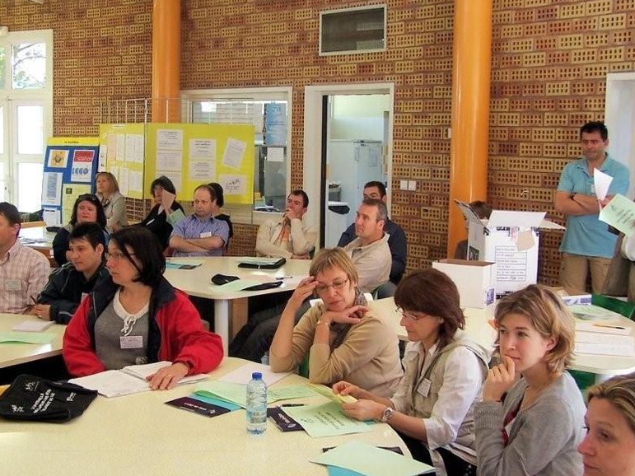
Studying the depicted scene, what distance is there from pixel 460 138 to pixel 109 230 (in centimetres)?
382

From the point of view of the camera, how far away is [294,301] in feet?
10.5

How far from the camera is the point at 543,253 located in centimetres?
659

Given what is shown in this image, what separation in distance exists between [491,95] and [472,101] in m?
0.27

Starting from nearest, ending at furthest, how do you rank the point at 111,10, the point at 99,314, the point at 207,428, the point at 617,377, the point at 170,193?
1. the point at 617,377
2. the point at 207,428
3. the point at 99,314
4. the point at 170,193
5. the point at 111,10

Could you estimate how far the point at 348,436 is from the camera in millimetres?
2368

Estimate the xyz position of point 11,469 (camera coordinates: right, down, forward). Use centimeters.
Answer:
(-84, 64, 204)

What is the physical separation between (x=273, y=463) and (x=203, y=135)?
6504mm

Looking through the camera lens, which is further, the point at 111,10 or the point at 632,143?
the point at 111,10

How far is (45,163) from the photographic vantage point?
9.67 m

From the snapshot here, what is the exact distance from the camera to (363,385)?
301cm

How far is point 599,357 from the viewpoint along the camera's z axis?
3.25 metres

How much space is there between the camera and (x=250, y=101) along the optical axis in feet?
28.3

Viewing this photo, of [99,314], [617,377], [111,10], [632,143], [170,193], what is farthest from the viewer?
[111,10]

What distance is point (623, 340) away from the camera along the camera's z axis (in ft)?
11.5

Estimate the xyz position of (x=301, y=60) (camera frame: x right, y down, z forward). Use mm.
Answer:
(-169, -1897, 8070)

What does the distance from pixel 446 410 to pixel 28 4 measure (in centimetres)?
954

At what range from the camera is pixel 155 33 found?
8823 millimetres

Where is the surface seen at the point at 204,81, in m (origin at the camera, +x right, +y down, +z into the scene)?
(-1.33, -1.85, 8.83)

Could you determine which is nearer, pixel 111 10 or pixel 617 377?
pixel 617 377

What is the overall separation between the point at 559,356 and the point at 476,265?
195cm

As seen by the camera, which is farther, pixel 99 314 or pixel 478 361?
pixel 99 314

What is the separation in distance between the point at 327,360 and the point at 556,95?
14.4 feet
